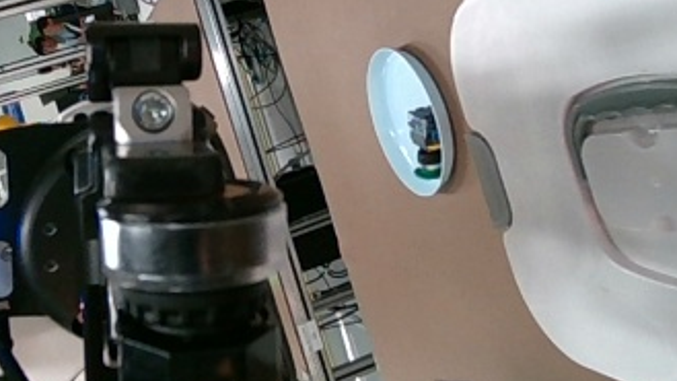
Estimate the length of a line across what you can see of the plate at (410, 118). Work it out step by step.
Physical span ≈ 17.6 cm
Edges: (391, 51), (432, 193)
Span in pixels = √((432 - 391)² + (193 - 51)²) = 148 px
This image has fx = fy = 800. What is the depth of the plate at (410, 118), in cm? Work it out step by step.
Depth = focal length × physical span / span in pixels = 800 × 17.6 / 148 = 95.1 cm
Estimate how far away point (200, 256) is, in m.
0.155
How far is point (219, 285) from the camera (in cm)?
15.7
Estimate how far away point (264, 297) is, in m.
0.166
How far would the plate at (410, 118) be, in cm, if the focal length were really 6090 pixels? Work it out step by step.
Depth = focal length × physical span / span in pixels = 6090 × 17.6 / 148 = 724.2 cm
